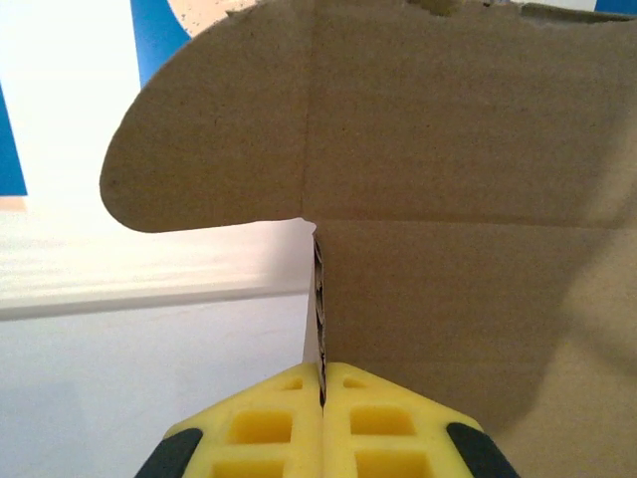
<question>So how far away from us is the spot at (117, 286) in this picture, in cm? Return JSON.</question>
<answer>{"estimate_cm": 46.7}</answer>
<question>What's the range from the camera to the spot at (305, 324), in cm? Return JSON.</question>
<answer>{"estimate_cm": 43.3}</answer>
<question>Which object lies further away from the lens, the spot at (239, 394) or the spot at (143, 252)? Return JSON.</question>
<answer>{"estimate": "spot at (143, 252)"}</answer>
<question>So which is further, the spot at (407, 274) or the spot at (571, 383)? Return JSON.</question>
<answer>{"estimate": "spot at (571, 383)"}</answer>
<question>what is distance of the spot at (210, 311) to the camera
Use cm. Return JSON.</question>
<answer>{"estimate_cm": 45.0}</answer>
